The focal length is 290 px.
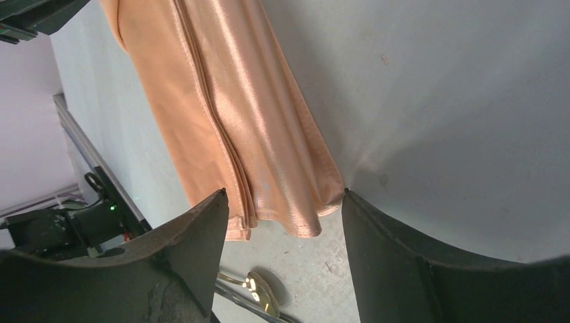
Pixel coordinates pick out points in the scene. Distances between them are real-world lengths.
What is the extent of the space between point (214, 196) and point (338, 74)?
0.257 feet

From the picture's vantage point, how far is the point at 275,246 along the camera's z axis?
0.217m

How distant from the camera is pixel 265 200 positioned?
0.621 ft

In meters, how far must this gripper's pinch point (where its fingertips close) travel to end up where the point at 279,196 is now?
0.004

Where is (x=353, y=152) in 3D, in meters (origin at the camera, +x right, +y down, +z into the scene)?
(0.032, -0.004, 0.141)

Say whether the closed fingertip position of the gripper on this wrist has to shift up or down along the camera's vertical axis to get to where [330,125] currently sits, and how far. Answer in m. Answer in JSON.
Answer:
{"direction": "up", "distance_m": 0.035}

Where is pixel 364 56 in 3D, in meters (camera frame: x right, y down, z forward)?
(0.032, -0.044, 0.121)

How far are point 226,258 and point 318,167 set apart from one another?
0.178 metres

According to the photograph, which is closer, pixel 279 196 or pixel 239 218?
pixel 279 196

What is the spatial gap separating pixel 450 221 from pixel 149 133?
0.293 metres

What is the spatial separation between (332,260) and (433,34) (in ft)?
0.437

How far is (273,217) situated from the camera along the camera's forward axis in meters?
0.191

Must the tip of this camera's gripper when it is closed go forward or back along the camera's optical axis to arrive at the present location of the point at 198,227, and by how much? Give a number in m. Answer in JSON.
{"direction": "back", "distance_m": 0.052}

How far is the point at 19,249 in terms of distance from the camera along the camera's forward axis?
1.238ft

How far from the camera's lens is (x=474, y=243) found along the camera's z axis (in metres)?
0.115

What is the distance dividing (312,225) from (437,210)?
0.056 metres

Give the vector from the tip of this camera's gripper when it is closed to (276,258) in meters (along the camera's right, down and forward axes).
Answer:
(-0.007, 0.057, 0.072)

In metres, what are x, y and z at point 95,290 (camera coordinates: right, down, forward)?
(-0.032, 0.022, 0.048)

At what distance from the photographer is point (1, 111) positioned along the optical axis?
55.1cm

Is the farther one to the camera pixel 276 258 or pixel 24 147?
pixel 24 147

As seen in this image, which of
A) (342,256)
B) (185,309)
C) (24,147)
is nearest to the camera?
(185,309)

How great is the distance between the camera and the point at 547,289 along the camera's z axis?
0.119 ft

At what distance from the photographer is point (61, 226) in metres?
0.427

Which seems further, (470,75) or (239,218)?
(239,218)

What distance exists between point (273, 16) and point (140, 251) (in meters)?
0.124

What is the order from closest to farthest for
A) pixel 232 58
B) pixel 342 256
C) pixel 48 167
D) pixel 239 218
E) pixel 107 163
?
pixel 232 58 → pixel 342 256 → pixel 239 218 → pixel 107 163 → pixel 48 167

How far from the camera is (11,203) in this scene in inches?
26.75
